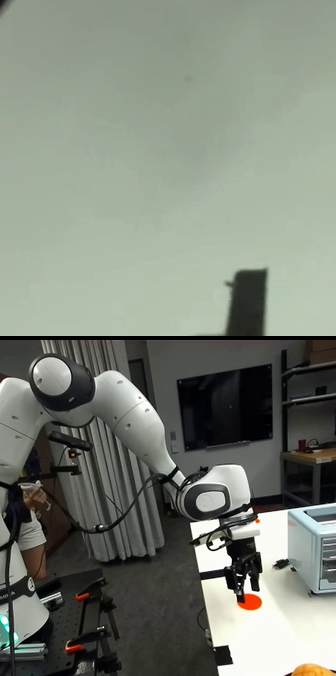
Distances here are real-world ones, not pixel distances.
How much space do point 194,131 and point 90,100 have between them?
0.095 feet

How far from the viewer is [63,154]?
21.3 cm

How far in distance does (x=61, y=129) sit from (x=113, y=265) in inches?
1.78

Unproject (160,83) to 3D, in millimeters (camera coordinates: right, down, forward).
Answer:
(-2, -22, 196)

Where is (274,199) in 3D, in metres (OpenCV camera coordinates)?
(0.030, 0.009, 0.204)

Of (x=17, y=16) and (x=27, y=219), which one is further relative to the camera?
(x=27, y=219)

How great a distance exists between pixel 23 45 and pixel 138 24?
0.104 feet

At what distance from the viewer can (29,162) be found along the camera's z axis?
0.216 metres

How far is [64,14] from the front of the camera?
194mm

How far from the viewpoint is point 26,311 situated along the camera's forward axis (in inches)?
9.55

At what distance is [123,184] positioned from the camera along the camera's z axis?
8.38 inches

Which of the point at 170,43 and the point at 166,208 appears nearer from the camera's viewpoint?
the point at 170,43

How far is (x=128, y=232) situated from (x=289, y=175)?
52 millimetres

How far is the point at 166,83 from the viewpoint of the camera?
0.643 ft

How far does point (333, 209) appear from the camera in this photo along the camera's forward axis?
201mm

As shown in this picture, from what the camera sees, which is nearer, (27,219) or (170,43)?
(170,43)

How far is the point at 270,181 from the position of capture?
202mm

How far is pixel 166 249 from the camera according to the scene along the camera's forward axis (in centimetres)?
22.0

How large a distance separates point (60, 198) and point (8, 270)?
34 mm

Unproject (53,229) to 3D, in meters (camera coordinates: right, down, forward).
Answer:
(-0.033, 0.018, 0.225)
